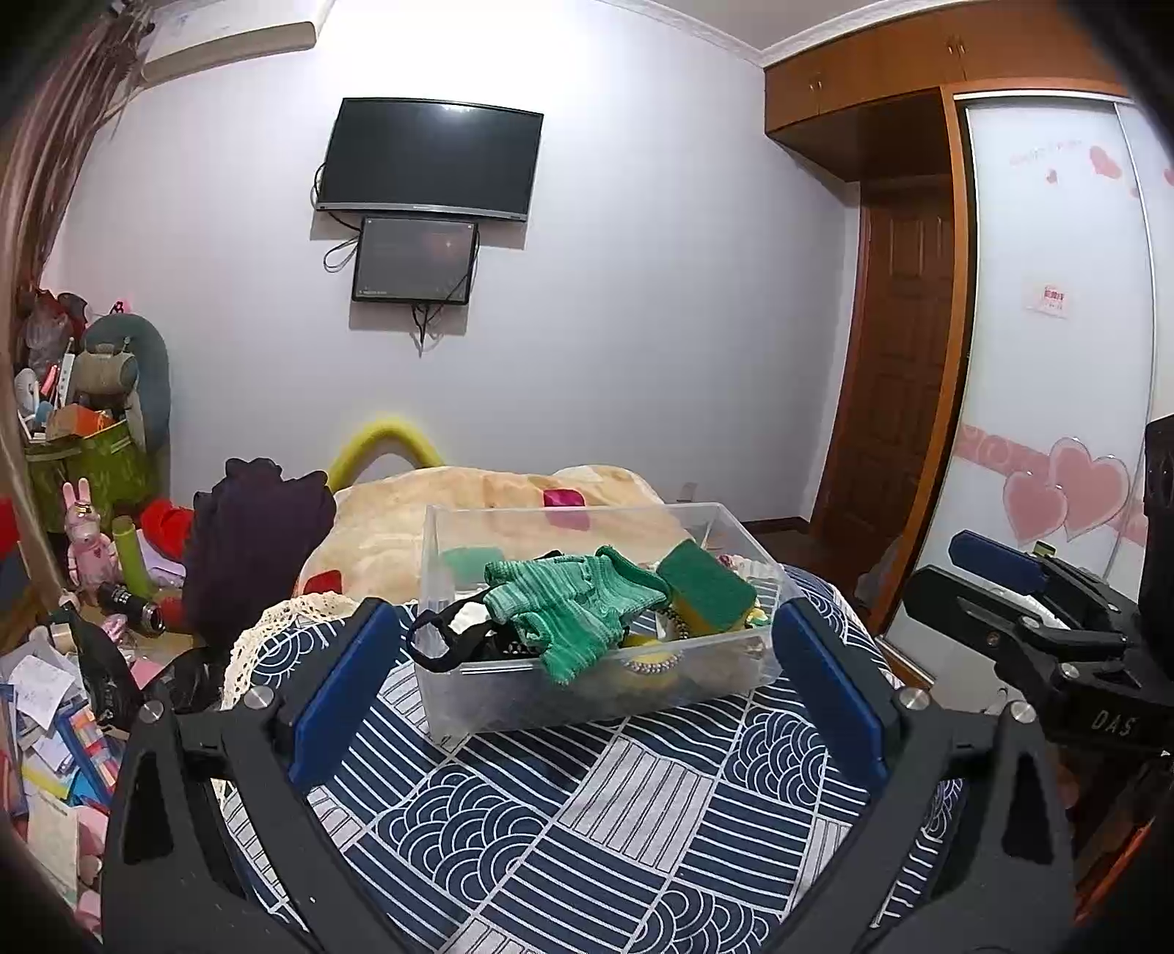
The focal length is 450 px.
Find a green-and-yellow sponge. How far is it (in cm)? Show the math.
Location: (704, 588)
Edge pixels: (681, 619), (724, 565)
Span in the image = √((724 - 681)² + (619 - 565)²) = 69 px
True span ≈ 4.3 cm
Depth = focal length · true span / span in the image = 450 · 4.3 / 69 = 28.0 cm
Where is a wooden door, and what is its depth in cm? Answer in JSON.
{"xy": [895, 353], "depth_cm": 175.9}
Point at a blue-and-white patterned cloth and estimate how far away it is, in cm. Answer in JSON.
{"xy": [587, 823], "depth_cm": 19.7}
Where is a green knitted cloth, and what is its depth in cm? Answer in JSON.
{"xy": [572, 606], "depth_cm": 22.6}
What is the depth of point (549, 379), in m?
1.66
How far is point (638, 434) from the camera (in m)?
1.88
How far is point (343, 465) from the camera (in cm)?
145.2
